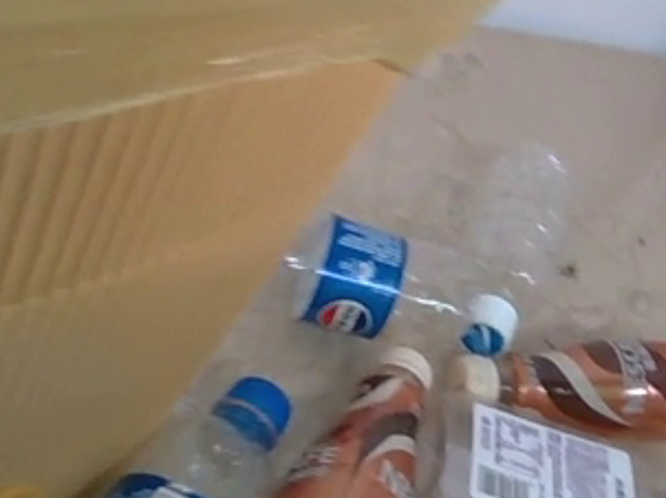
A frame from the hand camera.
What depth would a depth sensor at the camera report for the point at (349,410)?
16.1 inches
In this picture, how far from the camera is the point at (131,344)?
9.5 inches
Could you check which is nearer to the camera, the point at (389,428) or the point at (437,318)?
the point at (389,428)
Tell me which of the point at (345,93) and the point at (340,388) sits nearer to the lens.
the point at (345,93)
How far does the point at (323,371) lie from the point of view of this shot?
18.0 inches
